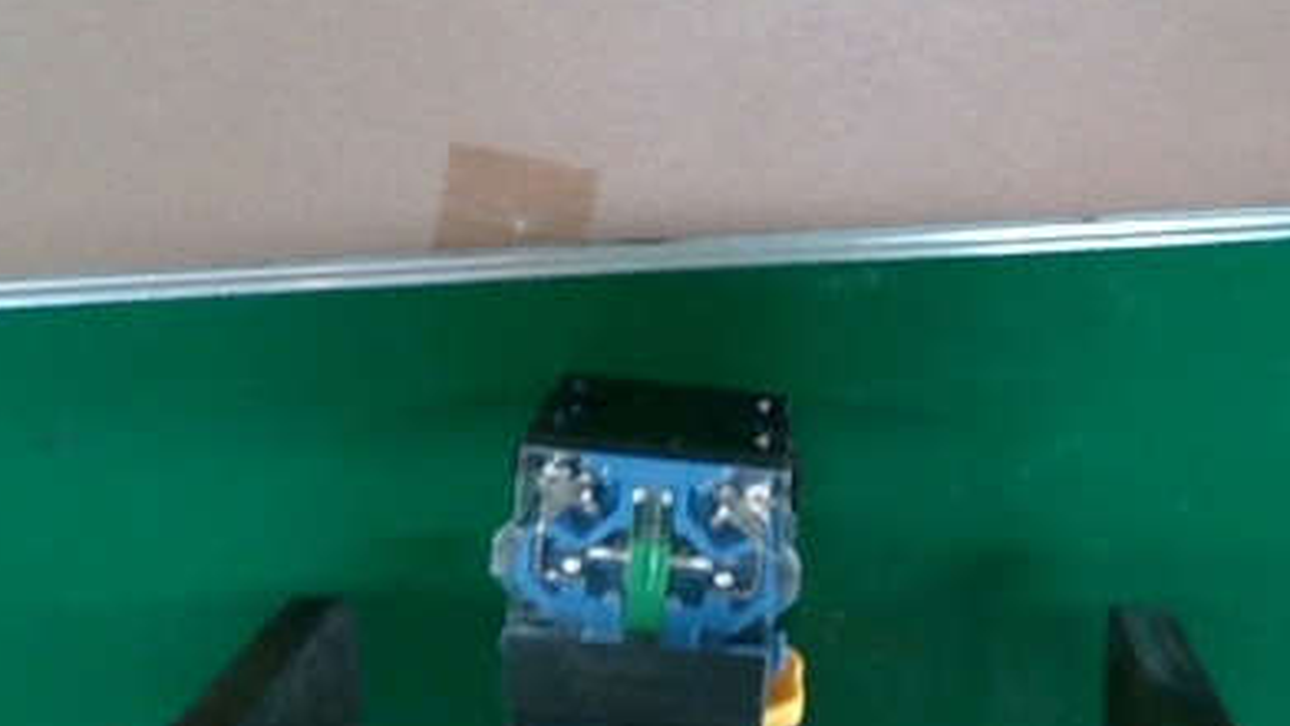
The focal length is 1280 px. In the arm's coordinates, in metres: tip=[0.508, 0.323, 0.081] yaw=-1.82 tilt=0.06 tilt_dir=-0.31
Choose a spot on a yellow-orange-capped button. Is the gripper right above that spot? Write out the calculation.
Yellow-orange-capped button: pixel (635, 648)
Going straight down, the gripper lands at: (742, 638)
Offset right in the image ≈ -0.010 m
Offset up in the image ≈ 0.011 m
Image right, in the arm's axes = (cos(yaw), sin(yaw)) = (cos(-1.82), sin(-1.82)) = (-0.247, -0.969)
Image up, in the arm's axes = (-sin(yaw), cos(yaw)) = (0.969, -0.247)
Move = offset right * image right + offset up * image up = -0.010 * (-0.247, -0.969) + 0.011 * (0.969, -0.247) = (0.013, 0.007) m
New position = tip + move = (0.508, 0.323) + (0.013, 0.007) = (0.521, 0.330) m
Length of the move = sqrt(0.013^2 + 0.007^2) = 0.015 m
Lined up (within 0.02 m)? 0.015 < 0.02, so yes
